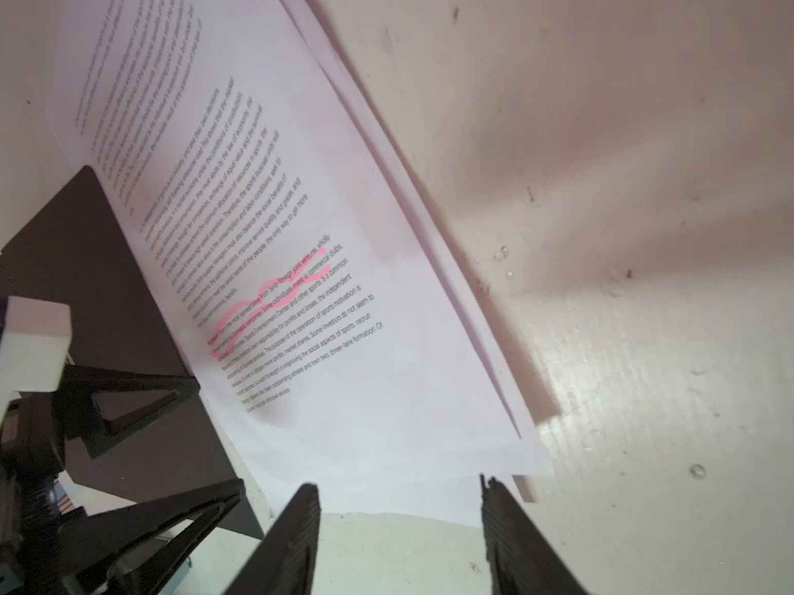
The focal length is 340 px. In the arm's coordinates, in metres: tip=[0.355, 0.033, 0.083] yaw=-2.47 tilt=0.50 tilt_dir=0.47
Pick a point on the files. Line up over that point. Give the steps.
Files: at (349, 266)
Spot straight below the gripper: (466, 375)
Offset right in the picture ~ -0.059 m
Offset up in the picture ~ 0.039 m
Picture right, in the arm's axes = (cos(yaw), sin(yaw)) = (cos(-2.47), sin(-2.47)) = (-0.783, -0.622)
Picture up, in the arm's axes = (-sin(yaw), cos(yaw)) = (0.622, -0.783)
Move = offset right * picture right + offset up * picture up = -0.059 * (-0.783, -0.622) + 0.039 * (0.622, -0.783) = (0.070, 0.006) m
Goal = tip + move = (0.355, 0.033) + (0.070, 0.006) = (0.425, 0.039) m
Distance to move = sqrt(0.070**2 + 0.006**2) = 0.070 m
Already lined up (within 0.02 m)? 0.070 >= 0.02, so no
